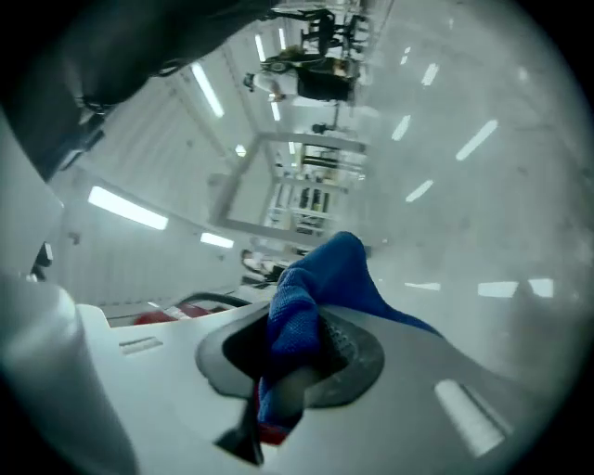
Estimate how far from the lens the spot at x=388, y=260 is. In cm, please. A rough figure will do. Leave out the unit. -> 39
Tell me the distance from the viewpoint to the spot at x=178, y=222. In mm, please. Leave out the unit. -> 2362
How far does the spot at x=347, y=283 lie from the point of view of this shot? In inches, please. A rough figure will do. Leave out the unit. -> 4
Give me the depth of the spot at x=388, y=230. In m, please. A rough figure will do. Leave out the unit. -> 0.40
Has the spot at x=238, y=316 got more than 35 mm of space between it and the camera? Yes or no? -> yes
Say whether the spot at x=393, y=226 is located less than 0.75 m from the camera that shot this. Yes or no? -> yes
